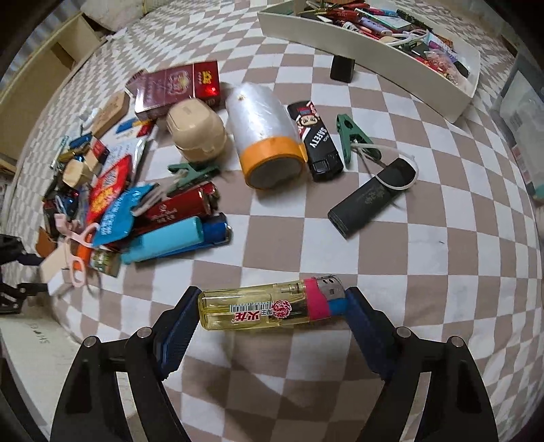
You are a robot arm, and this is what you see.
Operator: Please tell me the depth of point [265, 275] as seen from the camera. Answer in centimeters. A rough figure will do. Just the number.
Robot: 13
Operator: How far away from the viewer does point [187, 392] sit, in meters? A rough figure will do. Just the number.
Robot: 0.11
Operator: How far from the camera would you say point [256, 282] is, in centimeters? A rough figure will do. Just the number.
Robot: 13
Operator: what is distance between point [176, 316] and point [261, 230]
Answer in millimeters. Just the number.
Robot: 74
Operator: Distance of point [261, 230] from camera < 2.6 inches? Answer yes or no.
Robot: No
